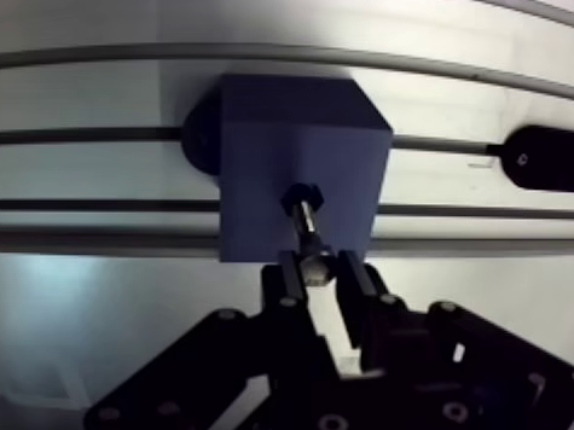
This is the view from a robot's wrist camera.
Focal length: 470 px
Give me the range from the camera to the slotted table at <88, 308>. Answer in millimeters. about 315 mm
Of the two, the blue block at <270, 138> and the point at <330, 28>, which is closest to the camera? the blue block at <270, 138>
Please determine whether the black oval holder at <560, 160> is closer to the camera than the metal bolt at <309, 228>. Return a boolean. false
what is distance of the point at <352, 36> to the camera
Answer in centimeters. about 24 cm
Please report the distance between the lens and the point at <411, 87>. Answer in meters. about 0.26 m
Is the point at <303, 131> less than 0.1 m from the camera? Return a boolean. false
